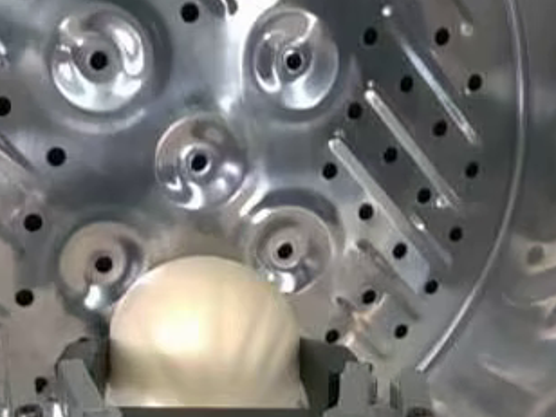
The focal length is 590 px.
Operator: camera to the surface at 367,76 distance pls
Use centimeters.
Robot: Approx. 23.7 centimeters.
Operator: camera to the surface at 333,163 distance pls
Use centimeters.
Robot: Approx. 23.8 centimeters.
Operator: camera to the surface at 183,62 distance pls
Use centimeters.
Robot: Approx. 20.6 centimeters.
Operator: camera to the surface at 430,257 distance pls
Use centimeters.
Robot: Approx. 26.8 centimeters.
